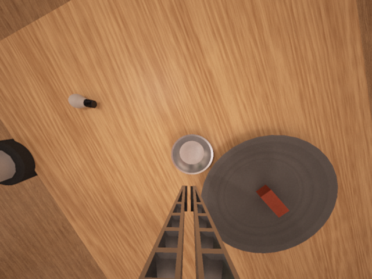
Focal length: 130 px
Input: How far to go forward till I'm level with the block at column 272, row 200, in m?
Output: 0.108m.
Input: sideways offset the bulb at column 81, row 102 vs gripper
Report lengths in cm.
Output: 18.0cm left.
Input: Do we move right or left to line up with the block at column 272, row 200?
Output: Right.
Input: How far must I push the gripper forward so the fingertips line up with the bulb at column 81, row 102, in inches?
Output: 4.6in.
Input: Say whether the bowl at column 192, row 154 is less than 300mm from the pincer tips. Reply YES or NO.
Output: YES.
